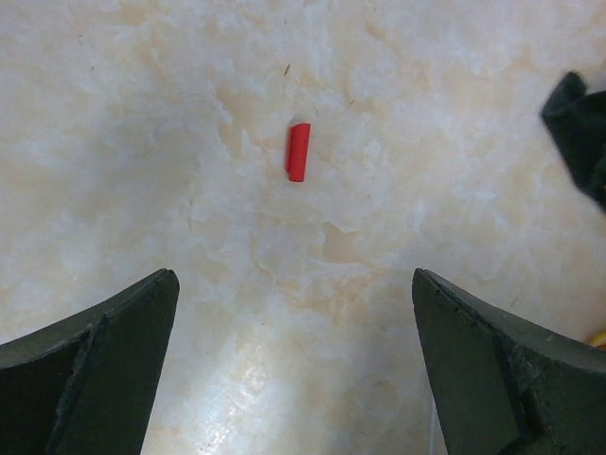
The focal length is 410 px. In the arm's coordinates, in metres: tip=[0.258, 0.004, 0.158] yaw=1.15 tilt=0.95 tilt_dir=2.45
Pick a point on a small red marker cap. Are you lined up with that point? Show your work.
Small red marker cap: at (299, 132)
Spot straight below the gripper: (219, 261)
Gap right in the image ≈ 0.053 m
Gap up in the image ≈ 0.092 m
Image right, in the arm's axes = (cos(yaw), sin(yaw)) = (cos(1.15), sin(1.15)) = (0.408, 0.913)
Image up, in the arm's axes = (-sin(yaw), cos(yaw)) = (-0.913, 0.408)
Move = gap right × image right + gap up × image up = 0.053 × (0.408, 0.913) + 0.092 × (-0.913, 0.408) = (-0.062, 0.086) m
New position = tip + move = (0.258, 0.004) + (-0.062, 0.086) = (0.196, 0.090) m
Distance to move = √((-0.062)² + 0.086²) = 0.106 m
Lined up (within 0.02 m)? 0.106 ≥ 0.02, so no
